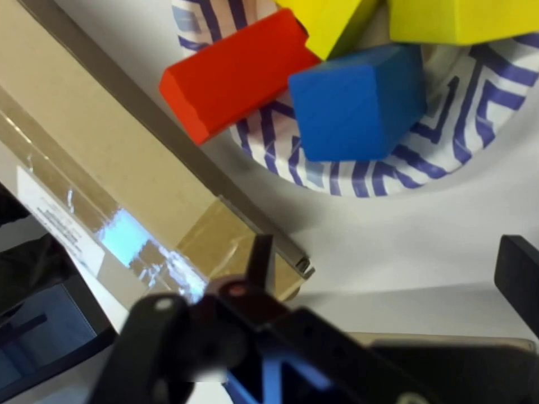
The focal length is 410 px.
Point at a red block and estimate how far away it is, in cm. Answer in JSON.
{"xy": [219, 85], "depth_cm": 15.4}
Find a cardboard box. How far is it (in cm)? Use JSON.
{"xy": [92, 156], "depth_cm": 20.2}
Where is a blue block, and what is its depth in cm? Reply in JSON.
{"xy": [359, 94], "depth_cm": 12.1}
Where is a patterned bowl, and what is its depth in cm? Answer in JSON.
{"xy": [481, 76], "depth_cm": 14.5}
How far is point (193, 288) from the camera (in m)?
0.221
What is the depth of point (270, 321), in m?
0.095
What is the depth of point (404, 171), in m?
0.159
